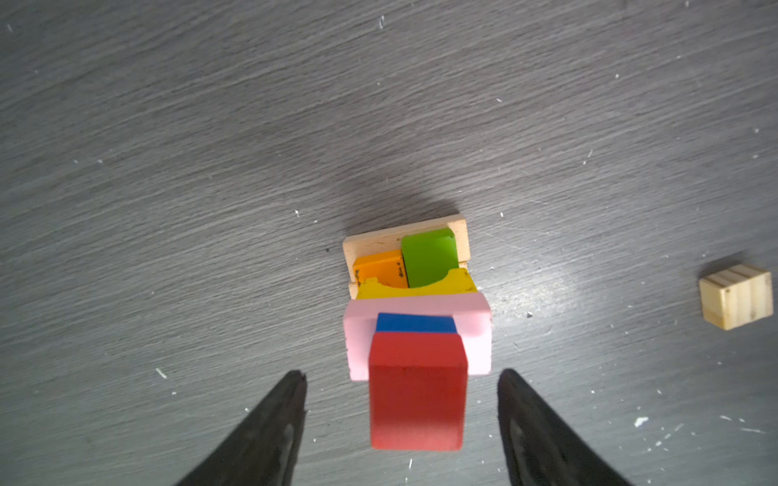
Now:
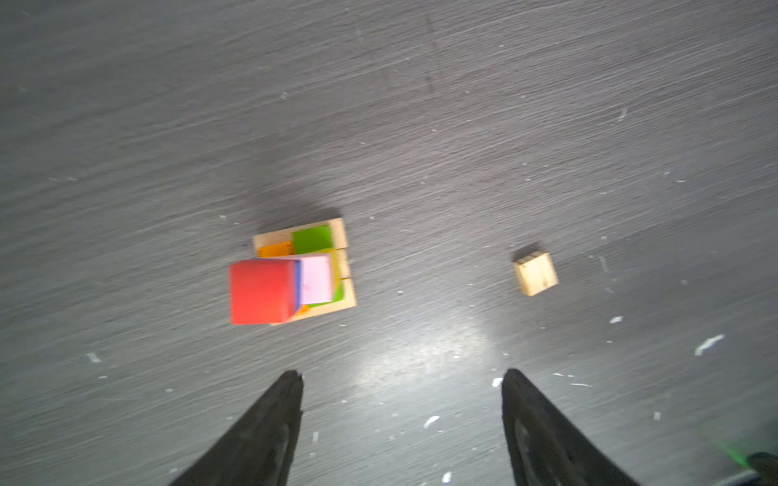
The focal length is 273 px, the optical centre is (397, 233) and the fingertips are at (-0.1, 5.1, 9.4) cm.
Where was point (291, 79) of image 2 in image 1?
out of view
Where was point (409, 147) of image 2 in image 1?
[572, 105]
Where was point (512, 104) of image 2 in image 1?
[761, 24]
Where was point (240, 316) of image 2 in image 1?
[392, 444]
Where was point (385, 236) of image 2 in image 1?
[518, 240]
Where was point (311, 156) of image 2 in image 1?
[420, 123]
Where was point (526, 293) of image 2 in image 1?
[718, 324]
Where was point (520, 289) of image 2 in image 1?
[702, 314]
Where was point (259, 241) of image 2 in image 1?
[351, 251]
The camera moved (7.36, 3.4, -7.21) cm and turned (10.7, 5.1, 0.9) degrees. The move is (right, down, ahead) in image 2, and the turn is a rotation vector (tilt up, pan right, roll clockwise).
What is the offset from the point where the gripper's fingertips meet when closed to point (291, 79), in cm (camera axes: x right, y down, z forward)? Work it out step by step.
Same point in image 1: out of view, so can't triangulate
Depth ≈ 23.4 cm
Right of the camera ≈ -9.1 cm
Down from the camera ≈ -12.4 cm
From the fingertips = (right, down, depth) - fingertips = (-9.1, -12.4, 23.4) - (-0.1, 5.1, 9.4) = (-9.0, -17.5, 14.0) cm
Between the fingers? no
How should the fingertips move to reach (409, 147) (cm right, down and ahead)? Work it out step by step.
Same point in image 1: (572, 105)
Lens distortion: small
With the camera's turn undone = (572, 105) rotated by (-10.7, -5.1, -0.9) degrees = (528, 165)
Parallax in x = 528 - 409 = 119 px
Pixels from centre = 528 - 397 = 131 px
Depth = (focal length * move right - pixels from centre * move ahead) / parallax = (273 * 7.36 - 131 * (-7.21)) / 119 = (2009.28 - (-944.51)) / 119 = 2953.79 / 119 = 24.8 cm
Right of the camera ≈ 1.1 cm
Down from the camera ≈ -7.4 cm
From the fingertips = (right, down, depth) - fingertips = (1.1, -7.4, 24.8) - (-0.1, 5.1, 9.4) = (1.2, -12.5, 15.4) cm
Between the fingers? no
